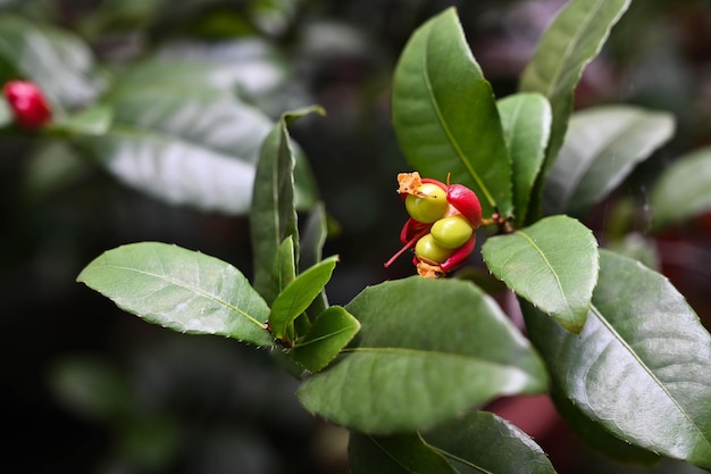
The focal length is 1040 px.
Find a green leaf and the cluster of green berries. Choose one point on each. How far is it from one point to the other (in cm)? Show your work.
Green leaf: at (423, 358), depth ≈ 17.6 cm
Cluster of green berries: at (437, 224), depth ≈ 21.4 cm
Gap across the image ≈ 2.4 cm
Depth gap = 21.4 - 17.6 = 3.8 cm
Distance = √(gap across the image² + depth gap²) = √(2.4² + 3.8²) = 4.5 cm
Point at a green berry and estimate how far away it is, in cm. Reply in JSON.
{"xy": [451, 232], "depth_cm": 21.3}
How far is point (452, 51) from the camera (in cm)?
23.2
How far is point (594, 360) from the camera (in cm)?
21.8
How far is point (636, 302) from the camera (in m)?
0.219
